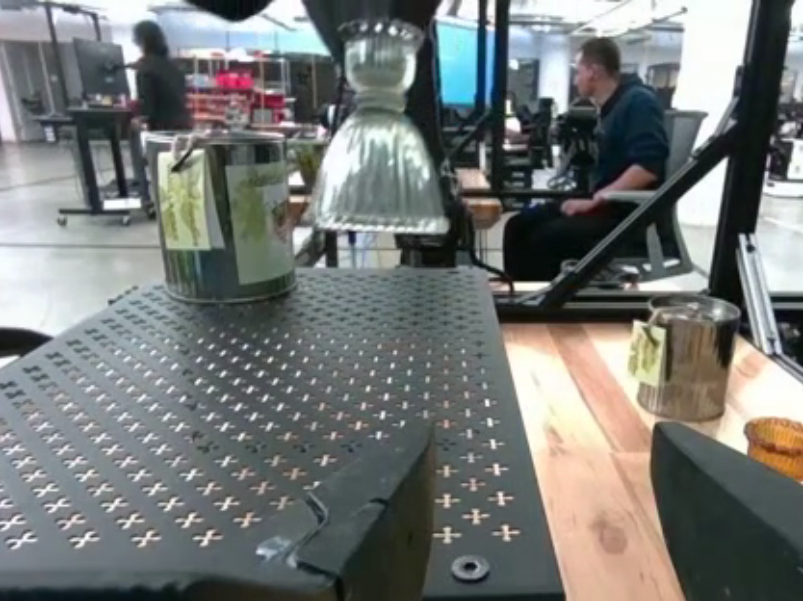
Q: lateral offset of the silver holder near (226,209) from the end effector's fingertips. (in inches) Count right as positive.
-6.3
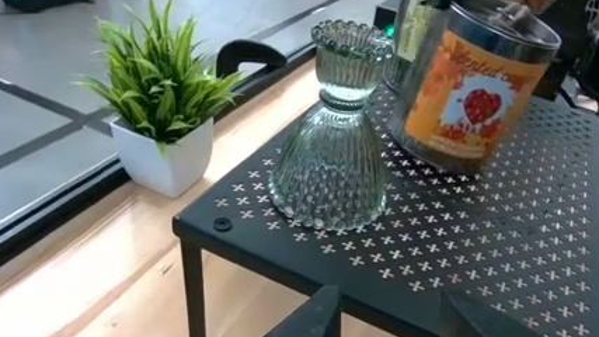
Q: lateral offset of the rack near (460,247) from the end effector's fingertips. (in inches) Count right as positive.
2.0
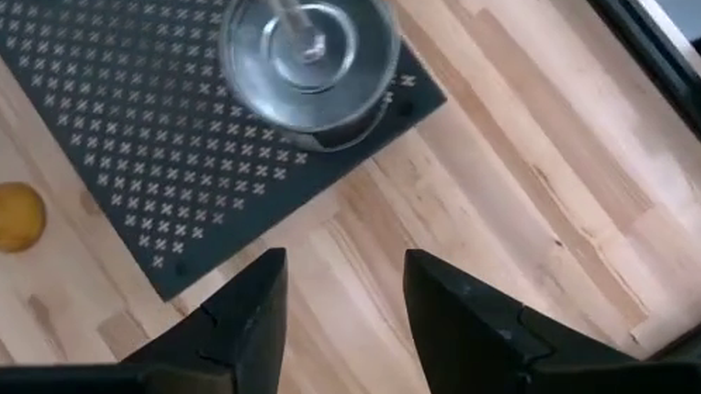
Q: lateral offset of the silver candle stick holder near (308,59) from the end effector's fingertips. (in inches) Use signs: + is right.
-0.4
